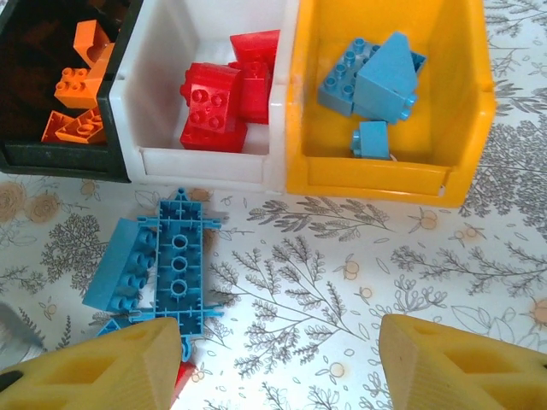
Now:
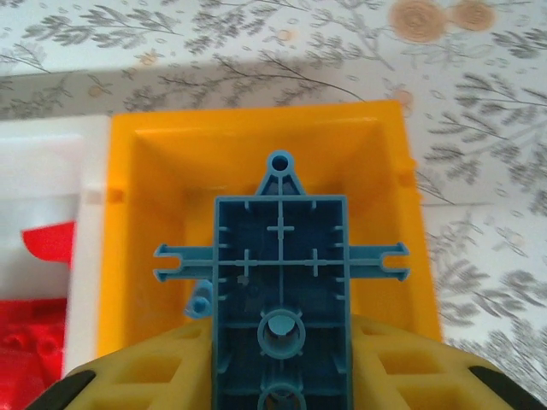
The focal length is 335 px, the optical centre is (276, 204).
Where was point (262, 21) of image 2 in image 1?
out of view
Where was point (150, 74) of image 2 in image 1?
out of view
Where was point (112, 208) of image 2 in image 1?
out of view
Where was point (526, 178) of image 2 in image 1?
out of view
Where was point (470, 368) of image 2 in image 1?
on the gripper
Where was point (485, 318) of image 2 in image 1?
[518, 112]
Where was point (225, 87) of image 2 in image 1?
out of view
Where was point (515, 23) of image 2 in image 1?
out of view
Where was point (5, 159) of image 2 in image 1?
out of view
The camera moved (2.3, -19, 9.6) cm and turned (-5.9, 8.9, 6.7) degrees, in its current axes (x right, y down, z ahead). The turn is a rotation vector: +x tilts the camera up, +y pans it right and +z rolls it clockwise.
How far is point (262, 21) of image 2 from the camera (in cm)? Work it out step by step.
Match in image 1: out of view, so can't triangulate
Depth ≈ 23.9 cm
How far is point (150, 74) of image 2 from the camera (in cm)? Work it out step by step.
Match in image 1: out of view, so can't triangulate
Depth ≈ 22.9 cm
